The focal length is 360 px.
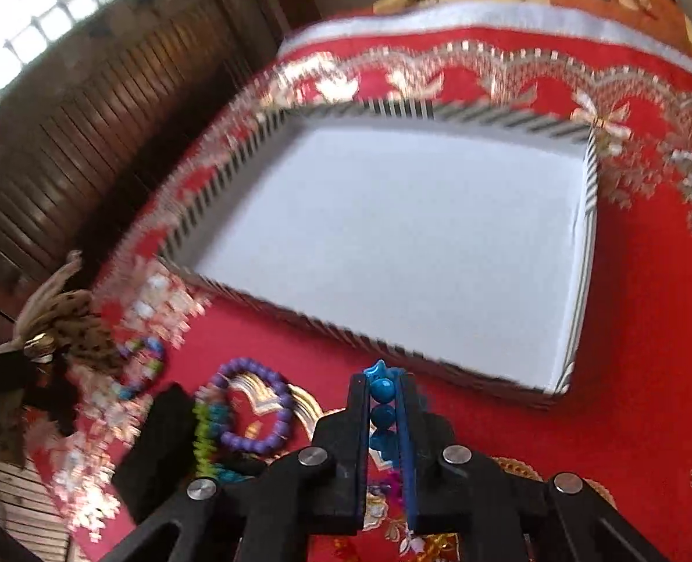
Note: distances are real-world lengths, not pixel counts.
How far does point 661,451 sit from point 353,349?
0.671 ft

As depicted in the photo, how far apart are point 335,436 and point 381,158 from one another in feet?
0.929

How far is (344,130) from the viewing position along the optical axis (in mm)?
368

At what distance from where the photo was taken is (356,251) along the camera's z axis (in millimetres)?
269

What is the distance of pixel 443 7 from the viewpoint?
14.73 inches

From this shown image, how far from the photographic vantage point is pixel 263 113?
1.549 feet

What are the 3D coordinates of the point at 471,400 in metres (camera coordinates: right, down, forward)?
(0.070, 0.067, 0.185)

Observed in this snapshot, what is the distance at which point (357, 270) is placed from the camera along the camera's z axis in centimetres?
25.9

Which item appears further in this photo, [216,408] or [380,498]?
[216,408]

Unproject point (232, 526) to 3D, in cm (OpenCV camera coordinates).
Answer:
(-2.5, 5.1, 6.0)

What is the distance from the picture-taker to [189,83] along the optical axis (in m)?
0.575

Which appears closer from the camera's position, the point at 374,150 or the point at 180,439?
the point at 180,439

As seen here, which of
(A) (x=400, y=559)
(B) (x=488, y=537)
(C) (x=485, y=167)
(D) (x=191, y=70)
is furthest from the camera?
(D) (x=191, y=70)

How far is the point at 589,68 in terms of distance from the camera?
0.928 feet

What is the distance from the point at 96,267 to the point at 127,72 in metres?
0.335

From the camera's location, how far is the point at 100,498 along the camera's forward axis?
22.1 cm

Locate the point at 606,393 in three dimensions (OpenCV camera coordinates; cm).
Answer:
(14.7, 6.3, 15.7)

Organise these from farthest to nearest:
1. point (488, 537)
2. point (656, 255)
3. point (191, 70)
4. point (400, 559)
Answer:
point (191, 70) → point (656, 255) → point (400, 559) → point (488, 537)

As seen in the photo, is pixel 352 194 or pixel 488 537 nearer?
pixel 488 537

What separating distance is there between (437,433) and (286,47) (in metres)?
0.633

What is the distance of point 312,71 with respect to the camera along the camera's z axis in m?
0.453

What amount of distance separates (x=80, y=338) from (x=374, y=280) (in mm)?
204

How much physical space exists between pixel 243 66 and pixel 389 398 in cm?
79.7
